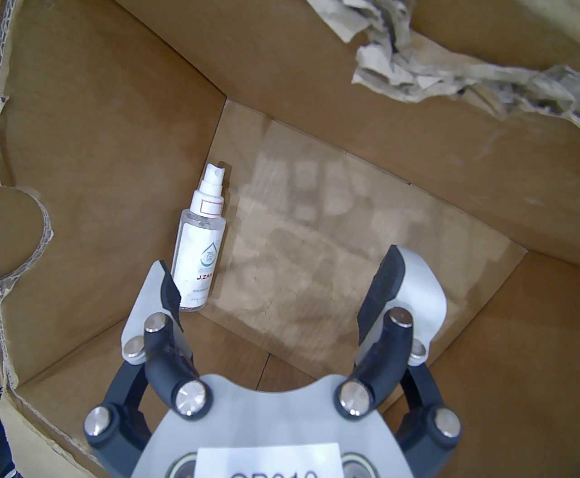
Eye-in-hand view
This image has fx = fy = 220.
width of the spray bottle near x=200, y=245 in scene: 40 mm
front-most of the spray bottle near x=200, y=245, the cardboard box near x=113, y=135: The cardboard box
